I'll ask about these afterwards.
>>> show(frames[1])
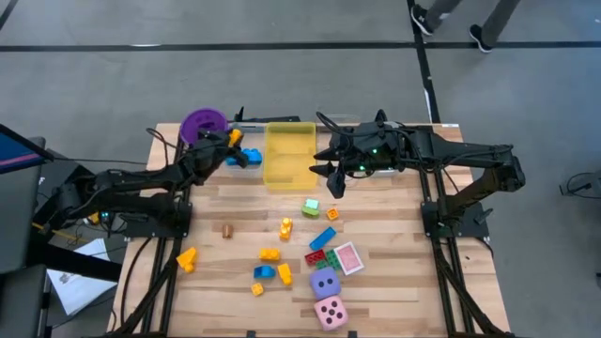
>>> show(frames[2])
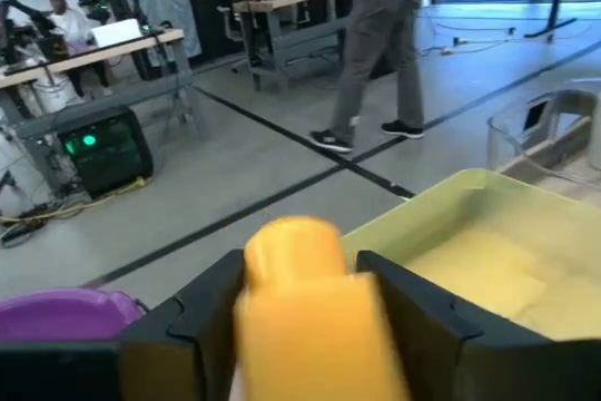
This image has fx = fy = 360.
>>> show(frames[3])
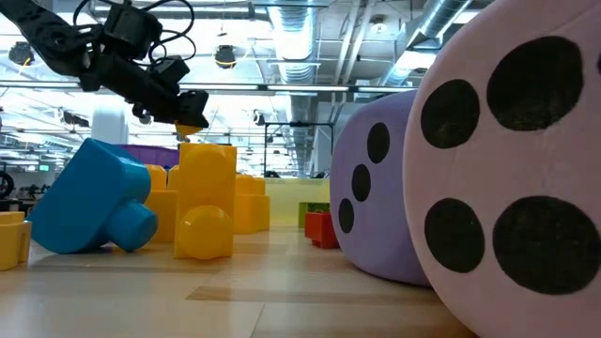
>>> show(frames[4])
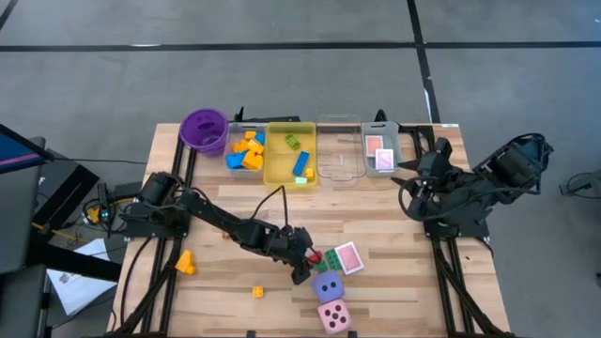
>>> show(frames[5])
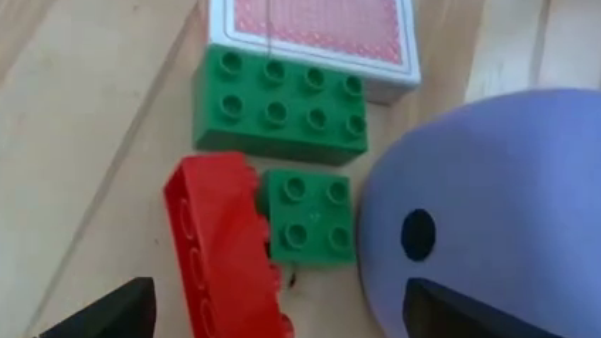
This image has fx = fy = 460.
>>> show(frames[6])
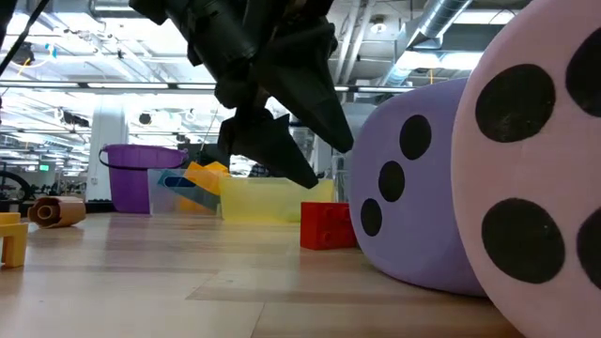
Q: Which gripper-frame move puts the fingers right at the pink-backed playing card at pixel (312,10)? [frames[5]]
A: 1.6cm to the right, 7.1cm up and 10.3cm forward in the gripper frame.
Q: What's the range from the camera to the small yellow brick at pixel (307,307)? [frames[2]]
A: Its depth is about 7.2cm.
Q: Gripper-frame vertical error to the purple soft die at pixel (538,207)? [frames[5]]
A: 1.8cm up in the tool frame.
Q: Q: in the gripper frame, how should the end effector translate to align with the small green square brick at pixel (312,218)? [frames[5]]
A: About 1.3cm to the right and 0.1cm up.
